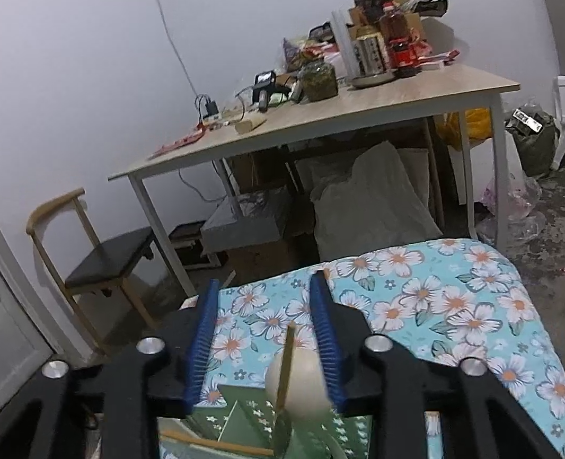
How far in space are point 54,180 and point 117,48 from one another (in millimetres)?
952

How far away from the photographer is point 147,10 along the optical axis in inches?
70.12

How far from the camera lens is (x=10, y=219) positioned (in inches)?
39.67

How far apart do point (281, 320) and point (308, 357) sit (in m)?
0.28

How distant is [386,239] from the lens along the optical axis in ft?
4.45

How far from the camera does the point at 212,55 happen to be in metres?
1.99

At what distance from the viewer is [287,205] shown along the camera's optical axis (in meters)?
1.28

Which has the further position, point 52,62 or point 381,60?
point 52,62

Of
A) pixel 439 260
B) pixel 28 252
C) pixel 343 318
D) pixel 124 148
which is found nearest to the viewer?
pixel 343 318

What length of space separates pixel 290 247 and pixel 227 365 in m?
0.79

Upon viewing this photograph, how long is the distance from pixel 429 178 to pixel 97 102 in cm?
168.4

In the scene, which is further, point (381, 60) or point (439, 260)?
point (381, 60)

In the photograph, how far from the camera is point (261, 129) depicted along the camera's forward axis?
2.682ft

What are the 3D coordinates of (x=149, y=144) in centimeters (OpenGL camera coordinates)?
(-79.8, 50.6, -180.1)

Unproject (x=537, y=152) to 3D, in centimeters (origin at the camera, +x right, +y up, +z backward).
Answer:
(137.3, 37.3, -131.2)

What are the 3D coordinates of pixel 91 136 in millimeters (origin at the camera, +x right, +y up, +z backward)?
(-980, 468, -1424)

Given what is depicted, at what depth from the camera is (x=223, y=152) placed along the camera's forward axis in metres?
0.85

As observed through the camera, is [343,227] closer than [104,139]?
Yes

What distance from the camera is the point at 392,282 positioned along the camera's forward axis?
48.3 cm

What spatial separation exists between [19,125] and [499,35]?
8.556 feet

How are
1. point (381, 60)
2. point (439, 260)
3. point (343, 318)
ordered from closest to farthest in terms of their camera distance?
point (343, 318)
point (439, 260)
point (381, 60)

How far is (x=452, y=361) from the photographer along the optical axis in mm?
322

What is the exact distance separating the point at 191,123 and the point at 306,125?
167.3cm
